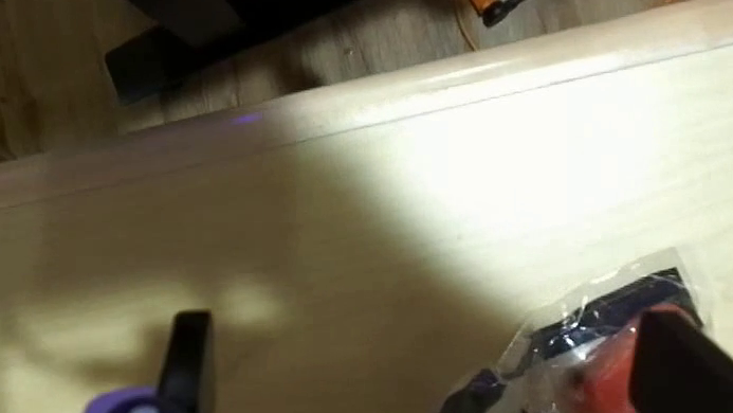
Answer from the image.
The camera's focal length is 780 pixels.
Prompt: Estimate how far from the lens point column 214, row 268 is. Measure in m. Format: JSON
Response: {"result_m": 0.381}

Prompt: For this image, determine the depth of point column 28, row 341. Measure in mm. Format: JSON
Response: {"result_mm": 389}

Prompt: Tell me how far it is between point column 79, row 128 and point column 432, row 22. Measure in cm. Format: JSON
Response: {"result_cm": 55.5}

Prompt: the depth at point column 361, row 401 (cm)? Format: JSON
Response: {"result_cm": 37.7}

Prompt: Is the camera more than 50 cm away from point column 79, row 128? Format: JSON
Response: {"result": true}

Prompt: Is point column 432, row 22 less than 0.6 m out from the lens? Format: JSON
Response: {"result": false}

